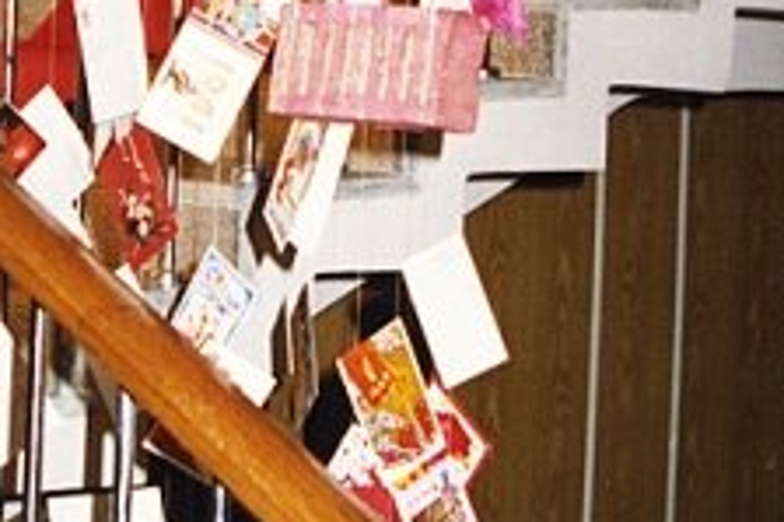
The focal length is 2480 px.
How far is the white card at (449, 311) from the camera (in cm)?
323.8
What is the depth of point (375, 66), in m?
2.783
